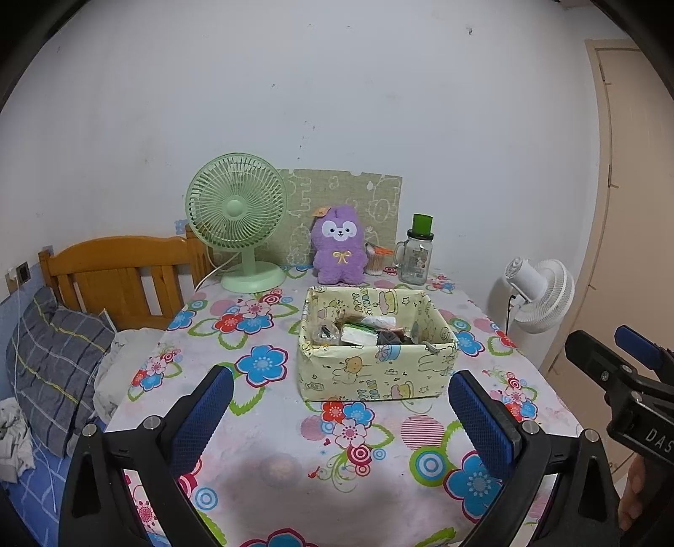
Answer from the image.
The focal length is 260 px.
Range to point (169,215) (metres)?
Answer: 0.642
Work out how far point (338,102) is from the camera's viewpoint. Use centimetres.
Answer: 57.0
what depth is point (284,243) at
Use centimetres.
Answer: 74.3
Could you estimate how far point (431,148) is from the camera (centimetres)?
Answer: 65.5
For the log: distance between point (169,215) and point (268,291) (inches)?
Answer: 16.7
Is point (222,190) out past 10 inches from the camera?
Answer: Yes.
